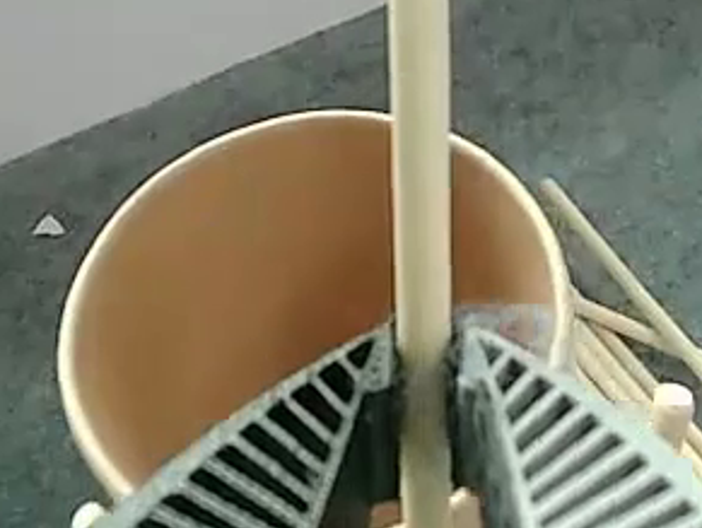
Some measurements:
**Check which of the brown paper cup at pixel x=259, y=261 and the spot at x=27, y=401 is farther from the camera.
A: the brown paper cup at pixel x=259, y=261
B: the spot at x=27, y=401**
B

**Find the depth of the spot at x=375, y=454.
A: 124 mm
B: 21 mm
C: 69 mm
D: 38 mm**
A

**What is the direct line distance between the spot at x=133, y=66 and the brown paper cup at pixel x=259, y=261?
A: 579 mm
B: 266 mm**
B

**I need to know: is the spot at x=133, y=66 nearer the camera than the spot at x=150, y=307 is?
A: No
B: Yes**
A

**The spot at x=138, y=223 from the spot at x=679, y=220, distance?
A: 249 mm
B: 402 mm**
A

